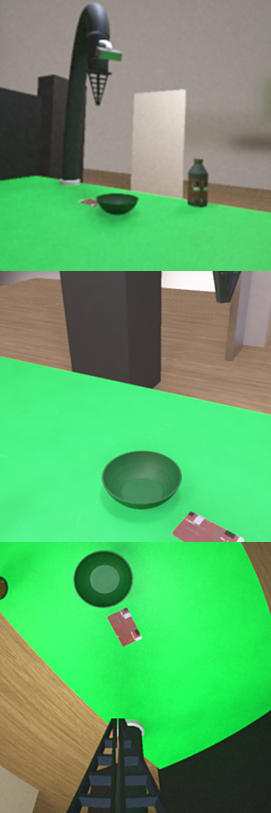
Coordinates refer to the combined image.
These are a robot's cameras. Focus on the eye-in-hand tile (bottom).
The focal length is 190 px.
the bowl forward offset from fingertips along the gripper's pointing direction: 31.6 cm
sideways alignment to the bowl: left by 3.2 cm
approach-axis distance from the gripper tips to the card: 32.0 cm
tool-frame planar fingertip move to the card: right by 1.6 cm / up by 0.2 cm
